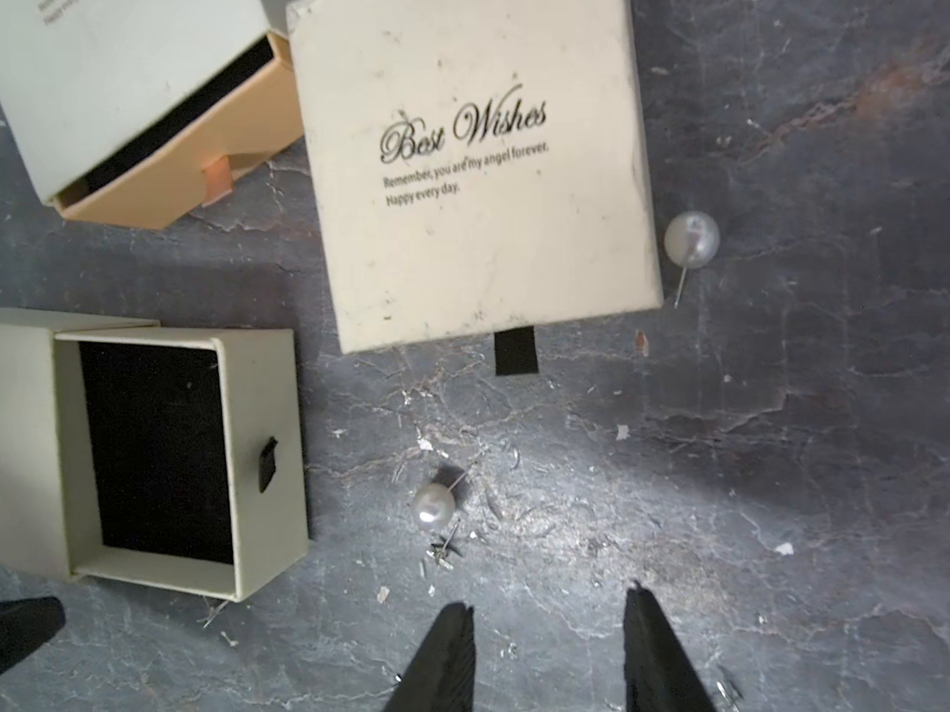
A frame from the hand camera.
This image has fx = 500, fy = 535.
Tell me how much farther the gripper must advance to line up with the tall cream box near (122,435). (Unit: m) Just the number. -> 0.093
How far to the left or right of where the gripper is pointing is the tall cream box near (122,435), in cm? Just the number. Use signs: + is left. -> +16.0
